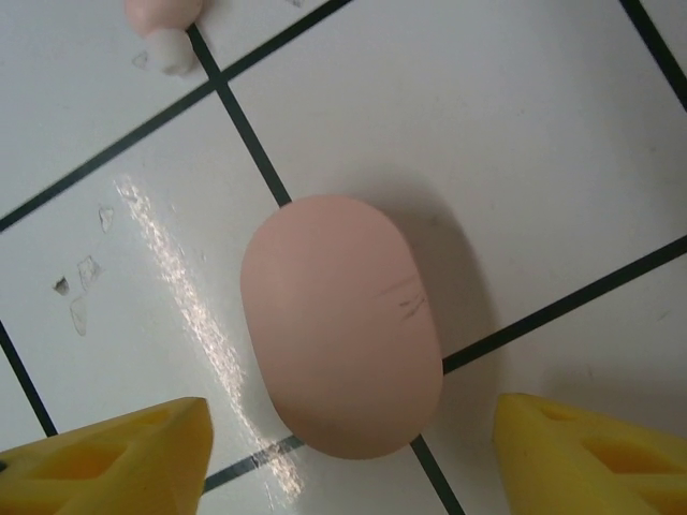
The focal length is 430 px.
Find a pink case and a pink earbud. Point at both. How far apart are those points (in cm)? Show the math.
Pink case: pixel (339, 322), depth ≈ 9.4 cm
Pink earbud: pixel (160, 19), depth ≈ 11.0 cm
Gap in the image plane ≈ 9.0 cm
Depth gap = 11.0 - 9.4 = 1.6 cm
Total distance = √(gap in the image plane² + depth gap²) = √(9.0² + 1.6²) = 9.1 cm
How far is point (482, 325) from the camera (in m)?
0.11
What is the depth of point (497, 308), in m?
0.11
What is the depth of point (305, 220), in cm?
9.6
